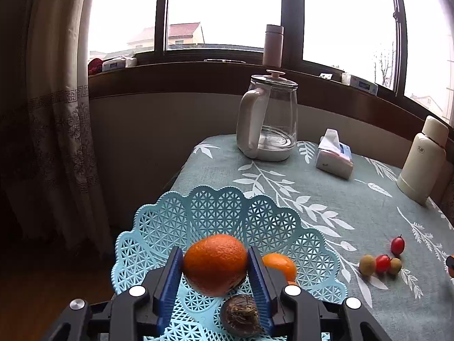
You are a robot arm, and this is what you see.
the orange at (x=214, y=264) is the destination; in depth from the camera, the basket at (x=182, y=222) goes closer
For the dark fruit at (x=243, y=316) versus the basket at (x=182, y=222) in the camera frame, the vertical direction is down.
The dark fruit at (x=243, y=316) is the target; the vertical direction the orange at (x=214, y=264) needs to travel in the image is down.
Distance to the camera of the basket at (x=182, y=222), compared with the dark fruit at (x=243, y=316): farther.
